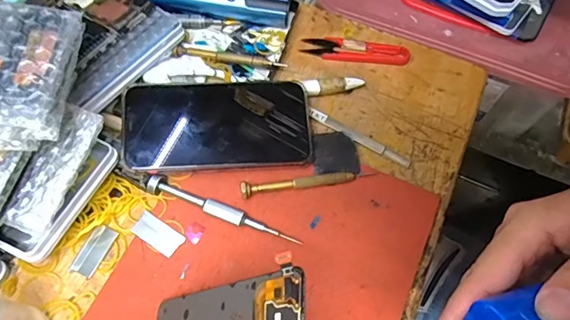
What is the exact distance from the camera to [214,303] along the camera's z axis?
0.266 metres

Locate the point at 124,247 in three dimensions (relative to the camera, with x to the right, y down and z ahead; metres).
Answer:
(-0.122, 0.067, 0.342)

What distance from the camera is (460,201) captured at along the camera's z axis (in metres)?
0.974

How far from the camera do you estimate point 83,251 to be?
33.8cm

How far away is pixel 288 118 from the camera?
0.374m

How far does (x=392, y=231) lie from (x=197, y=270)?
0.501 ft

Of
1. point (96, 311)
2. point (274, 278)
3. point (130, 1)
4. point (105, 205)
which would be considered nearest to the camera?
point (274, 278)

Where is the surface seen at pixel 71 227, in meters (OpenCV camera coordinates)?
(-0.161, 0.051, 0.340)

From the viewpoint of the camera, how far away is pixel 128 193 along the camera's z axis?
357 mm

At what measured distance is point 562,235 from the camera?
23.0 centimetres

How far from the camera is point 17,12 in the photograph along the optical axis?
0.280 meters

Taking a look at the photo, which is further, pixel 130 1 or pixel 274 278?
pixel 130 1

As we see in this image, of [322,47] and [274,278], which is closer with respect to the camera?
[274,278]

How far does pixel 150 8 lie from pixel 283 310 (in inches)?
11.50

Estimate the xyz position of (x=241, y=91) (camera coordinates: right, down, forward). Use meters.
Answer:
(-0.036, -0.057, 0.374)

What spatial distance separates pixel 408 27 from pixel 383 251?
0.263 metres

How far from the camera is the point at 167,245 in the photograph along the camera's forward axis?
1.111 feet

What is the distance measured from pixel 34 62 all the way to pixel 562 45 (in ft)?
1.664

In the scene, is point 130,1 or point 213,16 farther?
point 213,16

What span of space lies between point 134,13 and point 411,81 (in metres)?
0.255

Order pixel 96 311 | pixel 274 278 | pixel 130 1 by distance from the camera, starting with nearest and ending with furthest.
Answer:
pixel 274 278, pixel 96 311, pixel 130 1

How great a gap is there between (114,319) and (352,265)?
175 millimetres

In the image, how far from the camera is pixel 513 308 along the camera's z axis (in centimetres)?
21.4
